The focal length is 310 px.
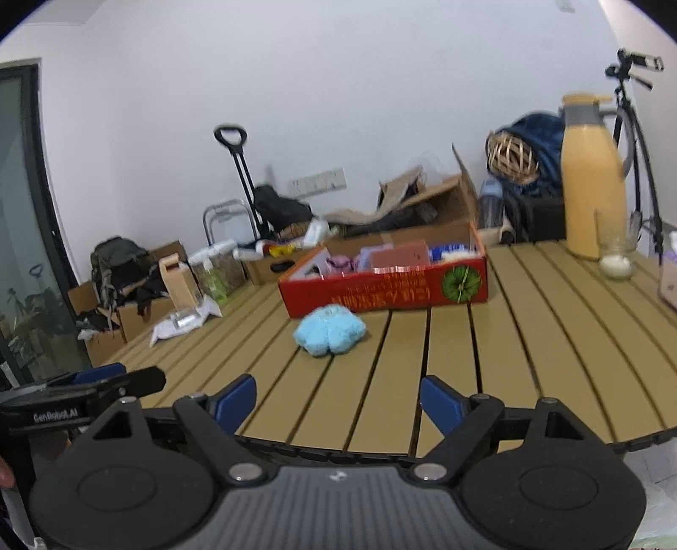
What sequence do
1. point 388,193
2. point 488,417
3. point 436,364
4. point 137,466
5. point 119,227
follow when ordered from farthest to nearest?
point 119,227 > point 388,193 > point 436,364 > point 488,417 > point 137,466

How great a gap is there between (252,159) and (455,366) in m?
1.302

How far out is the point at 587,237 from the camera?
433 millimetres

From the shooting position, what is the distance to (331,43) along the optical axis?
3.121ft

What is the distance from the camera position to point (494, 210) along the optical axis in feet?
2.370

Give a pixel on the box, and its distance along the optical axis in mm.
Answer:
(385, 290), 458 mm

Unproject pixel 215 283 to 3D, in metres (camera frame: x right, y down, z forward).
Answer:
(-0.308, -0.057, 0.740)

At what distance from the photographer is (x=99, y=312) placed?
1258mm

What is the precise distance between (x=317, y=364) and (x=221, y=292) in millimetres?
464

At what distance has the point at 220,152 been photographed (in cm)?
128.8

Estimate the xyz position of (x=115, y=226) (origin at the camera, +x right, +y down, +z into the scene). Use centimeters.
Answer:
(-147.2, -52.0, 163.9)

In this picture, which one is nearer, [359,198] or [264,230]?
[264,230]

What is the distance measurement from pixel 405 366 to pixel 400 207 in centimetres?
54.7

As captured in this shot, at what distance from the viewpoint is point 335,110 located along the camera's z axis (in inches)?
42.94

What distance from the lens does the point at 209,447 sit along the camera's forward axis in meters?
0.063

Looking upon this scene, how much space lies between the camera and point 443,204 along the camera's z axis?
798 mm

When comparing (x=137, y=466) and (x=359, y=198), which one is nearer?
(x=137, y=466)

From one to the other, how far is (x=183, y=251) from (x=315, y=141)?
943mm

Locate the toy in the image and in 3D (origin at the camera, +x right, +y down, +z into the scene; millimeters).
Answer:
(330, 330), at (-12, 31, 402)
